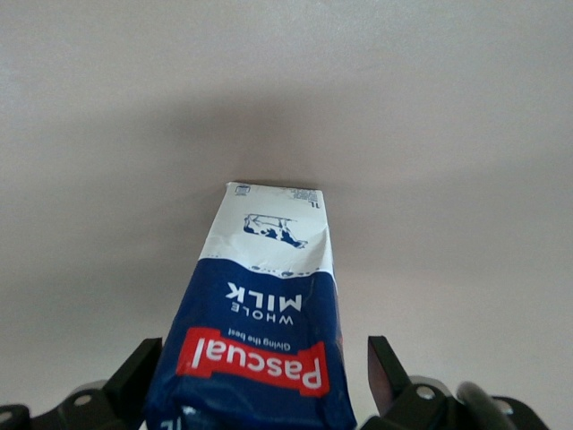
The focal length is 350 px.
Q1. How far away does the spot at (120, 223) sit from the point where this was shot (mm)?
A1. about 286 millimeters

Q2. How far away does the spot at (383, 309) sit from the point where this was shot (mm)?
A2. about 323 millimeters

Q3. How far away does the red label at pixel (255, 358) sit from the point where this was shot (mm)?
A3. about 124 millimeters

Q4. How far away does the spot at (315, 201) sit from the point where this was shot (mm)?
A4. about 246 millimeters

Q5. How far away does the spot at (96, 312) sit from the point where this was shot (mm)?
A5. about 328 millimeters

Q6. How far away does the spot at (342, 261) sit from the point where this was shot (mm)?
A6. about 300 millimeters

